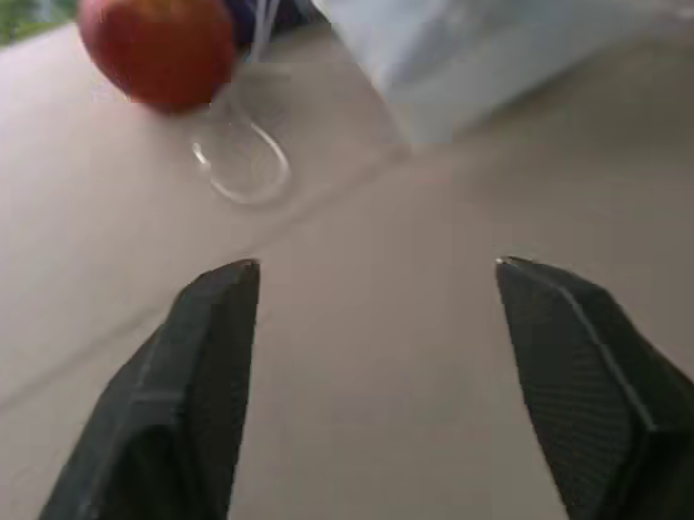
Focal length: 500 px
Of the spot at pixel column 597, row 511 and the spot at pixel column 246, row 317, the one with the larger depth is the spot at pixel column 246, row 317.
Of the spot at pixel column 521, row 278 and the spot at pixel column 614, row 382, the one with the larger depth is the spot at pixel column 521, row 278.
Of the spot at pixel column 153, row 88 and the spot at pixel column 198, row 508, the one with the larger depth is the spot at pixel column 153, row 88.
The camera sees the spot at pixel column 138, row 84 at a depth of 28.0 centimetres.
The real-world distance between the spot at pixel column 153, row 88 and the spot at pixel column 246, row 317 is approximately 24.2 centimetres.
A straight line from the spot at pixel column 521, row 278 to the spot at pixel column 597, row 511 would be 4.0 centimetres long.
